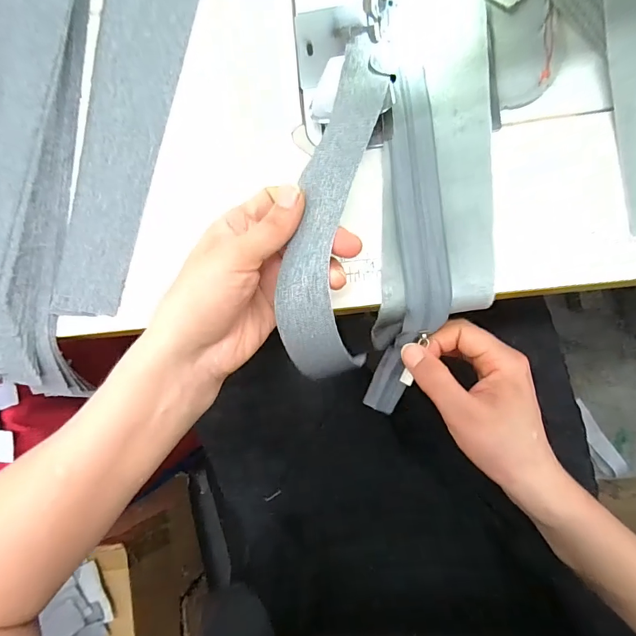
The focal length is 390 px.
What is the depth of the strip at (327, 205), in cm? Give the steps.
Opposite edges: (357, 35), (325, 378)
Physical span ≈ 22.8 cm
Apparent span = √((357 − 325)² + (378 − 35)²) = 344 px
Distance from the camera = focal length × physical span / apparent span = 390 × 22.8 / 344 = 25.8 cm
